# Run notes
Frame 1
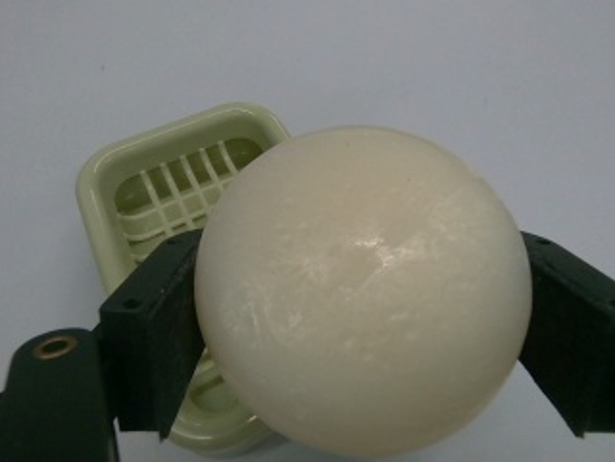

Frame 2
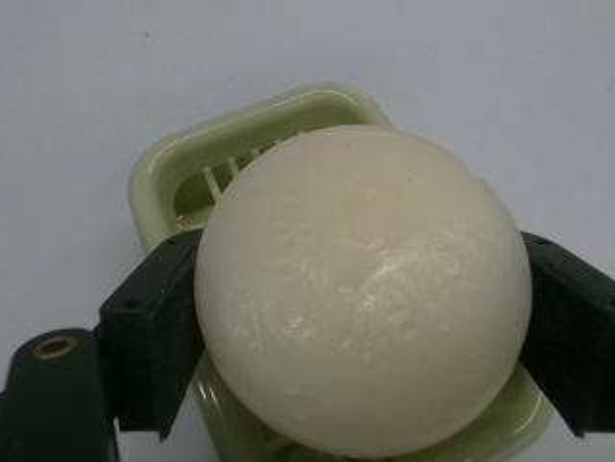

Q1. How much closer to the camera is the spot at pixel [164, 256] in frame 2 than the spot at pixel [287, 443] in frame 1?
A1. 61mm

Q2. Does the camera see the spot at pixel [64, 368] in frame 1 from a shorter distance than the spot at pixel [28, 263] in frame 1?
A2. yes

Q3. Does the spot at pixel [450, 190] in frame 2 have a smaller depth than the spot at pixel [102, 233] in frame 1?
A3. yes

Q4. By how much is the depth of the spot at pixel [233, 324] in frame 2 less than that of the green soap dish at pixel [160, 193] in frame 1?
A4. 105mm

